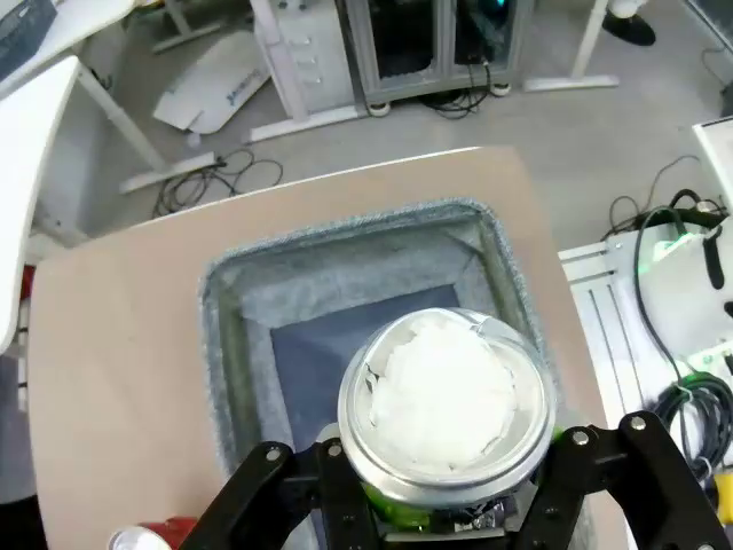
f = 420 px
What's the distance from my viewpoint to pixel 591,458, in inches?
The camera is 3.3in from pixel 591,458.
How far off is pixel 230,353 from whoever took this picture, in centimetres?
Its depth is about 31.2cm.
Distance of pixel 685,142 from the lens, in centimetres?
The camera is 135.2cm from pixel 685,142.
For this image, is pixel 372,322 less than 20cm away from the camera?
no
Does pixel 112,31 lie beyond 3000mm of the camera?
no
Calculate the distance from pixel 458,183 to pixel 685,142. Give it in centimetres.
Looks like 169.0cm.
